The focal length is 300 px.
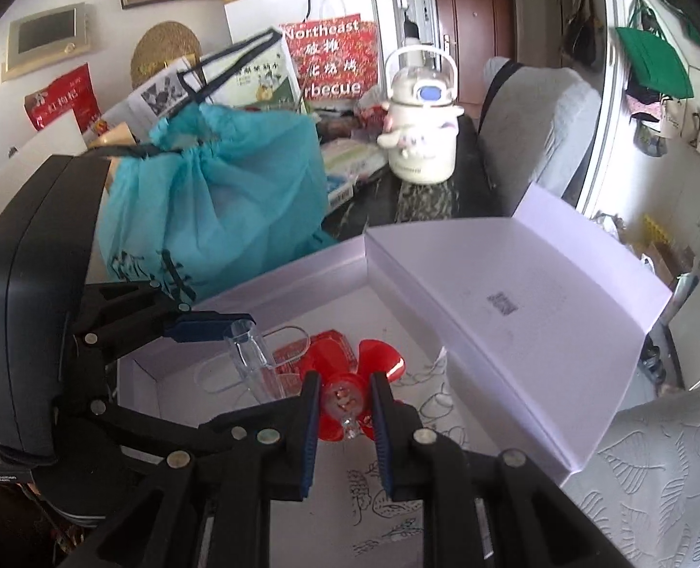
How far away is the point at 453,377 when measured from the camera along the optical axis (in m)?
0.180

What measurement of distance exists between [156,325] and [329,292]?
14.9 centimetres

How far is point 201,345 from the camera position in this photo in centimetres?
22.0

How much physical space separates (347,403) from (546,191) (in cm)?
34.6

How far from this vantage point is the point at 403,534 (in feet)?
0.382

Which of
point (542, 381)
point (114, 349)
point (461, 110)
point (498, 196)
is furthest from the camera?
point (498, 196)

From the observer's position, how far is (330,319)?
0.250m

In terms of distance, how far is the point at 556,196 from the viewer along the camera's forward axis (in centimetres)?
28.5

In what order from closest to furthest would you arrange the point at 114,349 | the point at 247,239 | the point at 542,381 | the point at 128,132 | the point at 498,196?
the point at 114,349 < the point at 542,381 < the point at 247,239 < the point at 128,132 < the point at 498,196

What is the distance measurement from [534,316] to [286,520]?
0.215 meters

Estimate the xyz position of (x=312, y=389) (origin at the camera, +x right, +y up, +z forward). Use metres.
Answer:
(-0.013, -0.038, 0.102)

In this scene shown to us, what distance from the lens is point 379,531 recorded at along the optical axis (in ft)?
0.388

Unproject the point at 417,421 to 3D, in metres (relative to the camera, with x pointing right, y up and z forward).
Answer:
(0.022, -0.044, 0.087)

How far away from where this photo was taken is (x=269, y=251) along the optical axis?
0.725ft

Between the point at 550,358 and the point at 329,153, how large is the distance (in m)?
0.423

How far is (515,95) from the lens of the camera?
41.4 centimetres

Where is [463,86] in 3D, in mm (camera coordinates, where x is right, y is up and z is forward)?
(1386, 2429, 2855)

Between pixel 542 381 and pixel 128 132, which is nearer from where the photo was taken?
pixel 542 381

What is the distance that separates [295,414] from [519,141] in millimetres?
469

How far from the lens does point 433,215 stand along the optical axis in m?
0.351

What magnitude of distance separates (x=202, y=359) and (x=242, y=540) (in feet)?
0.716

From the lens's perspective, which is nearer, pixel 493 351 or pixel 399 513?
pixel 399 513

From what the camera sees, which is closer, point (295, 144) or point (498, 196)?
point (295, 144)
